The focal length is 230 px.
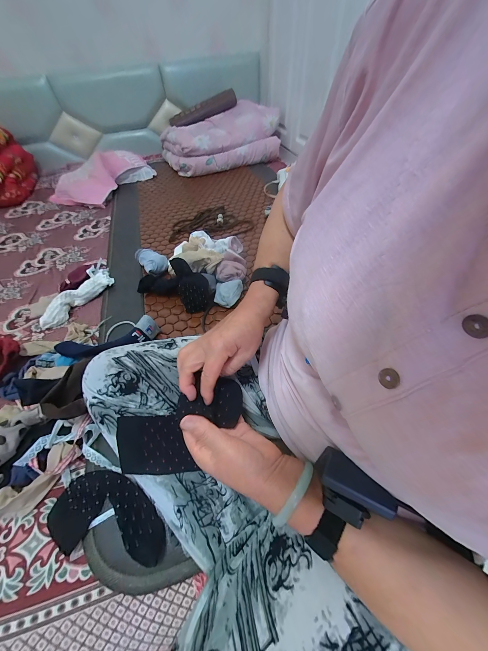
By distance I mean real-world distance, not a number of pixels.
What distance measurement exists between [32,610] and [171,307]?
0.53m

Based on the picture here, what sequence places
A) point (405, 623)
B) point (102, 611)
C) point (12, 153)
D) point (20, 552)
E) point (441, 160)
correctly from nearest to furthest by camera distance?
1. point (441, 160)
2. point (405, 623)
3. point (102, 611)
4. point (20, 552)
5. point (12, 153)

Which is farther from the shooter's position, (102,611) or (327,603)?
(102,611)

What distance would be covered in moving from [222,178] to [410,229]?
1231 millimetres

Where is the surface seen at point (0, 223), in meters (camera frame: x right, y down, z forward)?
(-1.072, -0.449, 1.018)

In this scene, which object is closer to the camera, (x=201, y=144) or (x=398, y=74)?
(x=398, y=74)

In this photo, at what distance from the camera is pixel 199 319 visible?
0.59 meters

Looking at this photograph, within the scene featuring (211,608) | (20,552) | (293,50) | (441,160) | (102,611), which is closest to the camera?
(441,160)

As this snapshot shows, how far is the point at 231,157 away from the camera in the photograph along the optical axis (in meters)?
1.17

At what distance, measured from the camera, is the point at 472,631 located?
16.8 cm

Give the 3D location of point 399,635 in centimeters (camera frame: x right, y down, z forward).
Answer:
(12.1, 23.9, 17.9)

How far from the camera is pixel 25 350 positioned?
1.801 feet

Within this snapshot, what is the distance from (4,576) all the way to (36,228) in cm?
116.2

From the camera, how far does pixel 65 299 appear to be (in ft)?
2.04

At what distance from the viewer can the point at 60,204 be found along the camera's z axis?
109.7 centimetres

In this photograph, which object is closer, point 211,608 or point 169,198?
point 211,608

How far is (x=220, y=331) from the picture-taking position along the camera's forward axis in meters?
0.30

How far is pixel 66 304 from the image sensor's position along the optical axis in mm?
624

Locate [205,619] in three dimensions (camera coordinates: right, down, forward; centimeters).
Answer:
(-4.1, 31.8, 25.0)

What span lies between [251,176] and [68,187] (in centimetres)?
85.3

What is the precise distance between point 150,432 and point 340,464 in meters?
0.24

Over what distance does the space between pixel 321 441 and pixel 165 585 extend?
297mm

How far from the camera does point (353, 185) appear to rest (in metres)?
0.17
